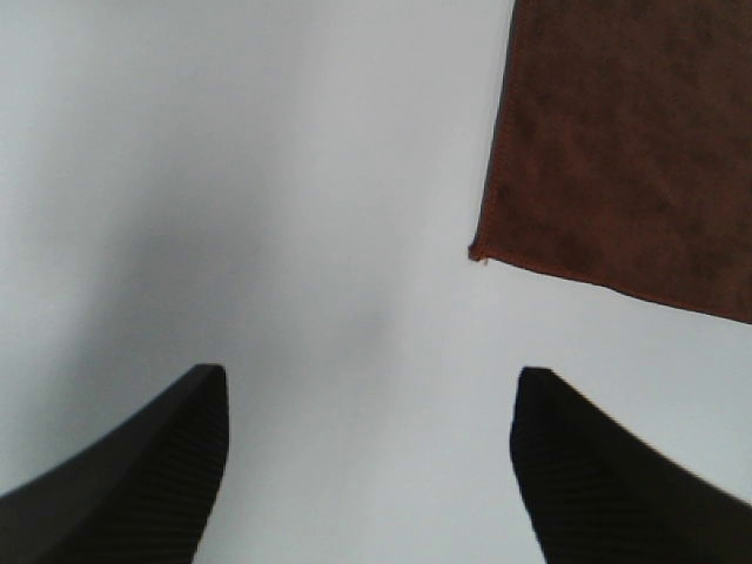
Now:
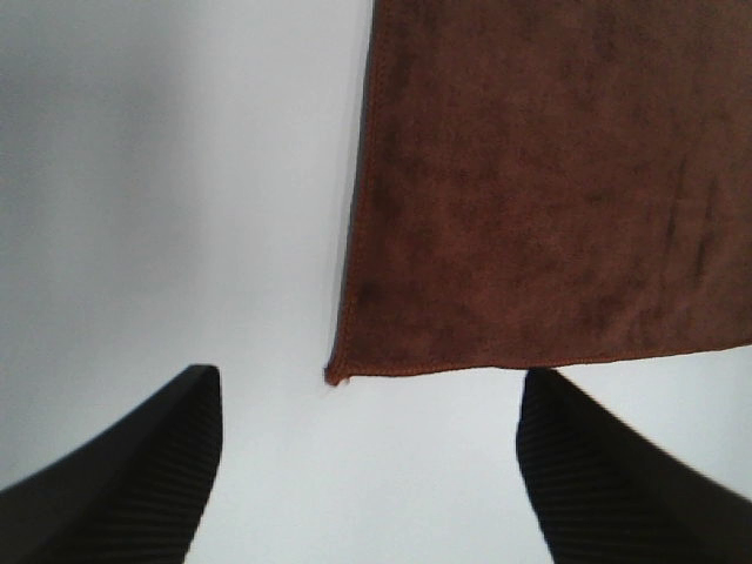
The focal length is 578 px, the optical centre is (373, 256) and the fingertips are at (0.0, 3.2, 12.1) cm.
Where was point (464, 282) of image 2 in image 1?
[585, 201]
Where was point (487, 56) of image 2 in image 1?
[604, 25]
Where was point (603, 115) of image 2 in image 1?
[704, 89]
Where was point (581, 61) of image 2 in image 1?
[682, 42]
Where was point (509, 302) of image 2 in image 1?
[623, 231]
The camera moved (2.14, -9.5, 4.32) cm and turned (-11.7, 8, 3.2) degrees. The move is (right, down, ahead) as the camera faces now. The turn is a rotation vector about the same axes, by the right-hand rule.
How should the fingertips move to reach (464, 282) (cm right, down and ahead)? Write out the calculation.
Match in image 1: (585, 201)
Lens distortion: small
Without the rotation = (585, 201) rotated by (11.7, -8, -3.2) degrees = (497, 73)
Shift in y = 73 - 282 = -209 px
Pixels from centre = 73 - 256 = -183 px
Depth = (focal length * move down - pixels from centre * move ahead) / shift = (578 * (-9.5) - (-183) * 4.32) / (-209) = (-5491 - (-790.56)) / (-209) = -4700.44 / (-209) = 22.5 cm
Right of the camera = (x - centre x) * depth / focal length = (464 - 373) * 22.5 / 578 = 3.5 cm
Down from the camera = (y - centre y) * depth / focal length = (282 - 256) * 22.5 / 578 = 1.0 cm
Offset = (right, down, depth) - fingertips = (3.5, 1.0, 22.5) - (0.0, 3.2, 12.1) = (3.5, -2.2, 10.4) cm
If I closed now, would that point be between the fingertips? no
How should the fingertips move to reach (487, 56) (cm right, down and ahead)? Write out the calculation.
Match in image 1: (604, 25)
Lens distortion: small
Without the rotation = (604, 25) rotated by (11.7, -8, -3.2) degrees = (517, -123)
Shift in y = -123 - 56 = -179 px
Pixels from centre = -123 - 256 = -379 px
Depth = (focal length * move down - pixels from centre * move ahead) / shift = (578 * (-9.5) - (-379) * 4.32) / (-179) = (-5491 - (-1637.28)) / (-179) = -3853.72 / (-179) = 21.5 cm
Right of the camera = (x - centre x) * depth / focal length = (487 - 373) * 21.5 / 578 = 4.2 cm
Down from the camera = (y - centre y) * depth / focal length = (56 - 256) * 21.5 / 578 = -7.4 cm
Offset = (right, down, depth) - fingertips = (4.2, -7.4, 21.5) - (0.0, 3.2, 12.1) = (4.2, -10.6, 9.4) cm
If I closed now, would that point be between the fingertips? no
